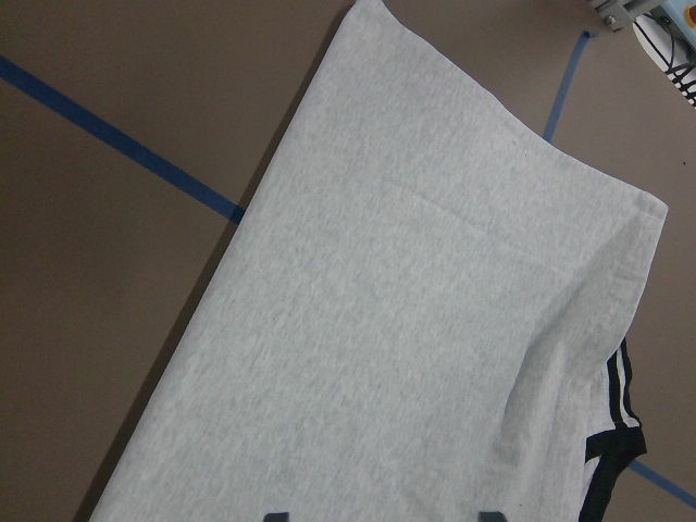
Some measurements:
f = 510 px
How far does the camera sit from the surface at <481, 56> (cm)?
About 41.4 cm
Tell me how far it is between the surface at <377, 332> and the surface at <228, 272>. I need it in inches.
About 4.1 in
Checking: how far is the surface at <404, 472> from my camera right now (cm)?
About 32.4 cm
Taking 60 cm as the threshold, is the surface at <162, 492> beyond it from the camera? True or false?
False
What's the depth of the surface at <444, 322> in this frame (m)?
About 0.356 m
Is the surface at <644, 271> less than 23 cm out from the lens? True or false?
False
